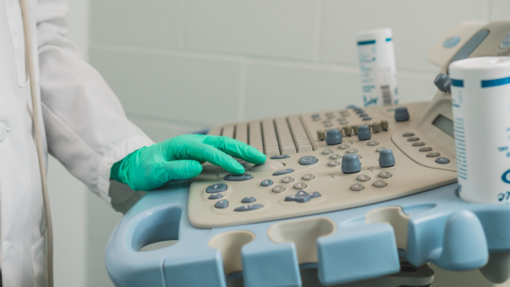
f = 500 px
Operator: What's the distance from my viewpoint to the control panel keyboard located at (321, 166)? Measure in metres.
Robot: Approx. 0.651 m
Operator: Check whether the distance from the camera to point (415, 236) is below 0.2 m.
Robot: Nope
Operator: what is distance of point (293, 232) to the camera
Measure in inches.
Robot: Approx. 20.6 in
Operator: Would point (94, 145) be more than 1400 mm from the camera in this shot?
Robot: Nope
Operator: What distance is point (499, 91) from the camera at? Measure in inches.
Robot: Approx. 19.6 in
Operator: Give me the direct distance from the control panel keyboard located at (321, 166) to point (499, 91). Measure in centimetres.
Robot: Approx. 23.4 cm
